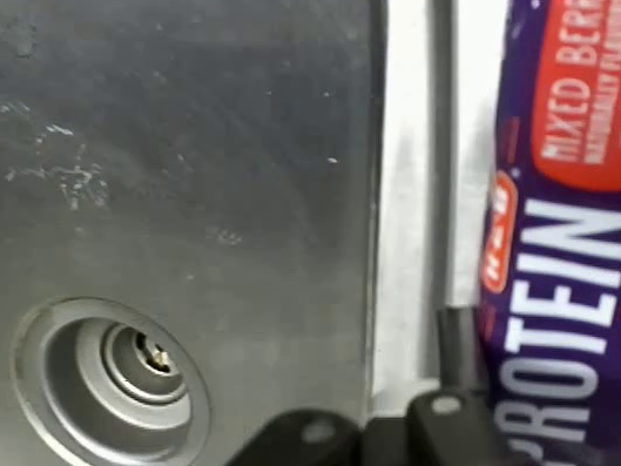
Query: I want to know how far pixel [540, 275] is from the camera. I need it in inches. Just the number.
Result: 5.3
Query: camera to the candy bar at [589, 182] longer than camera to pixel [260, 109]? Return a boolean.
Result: False
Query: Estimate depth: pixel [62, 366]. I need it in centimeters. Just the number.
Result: 49.5
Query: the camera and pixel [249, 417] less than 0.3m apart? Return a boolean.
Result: False
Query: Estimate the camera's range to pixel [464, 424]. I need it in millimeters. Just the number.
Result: 114
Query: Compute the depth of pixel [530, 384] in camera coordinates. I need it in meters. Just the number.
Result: 0.145
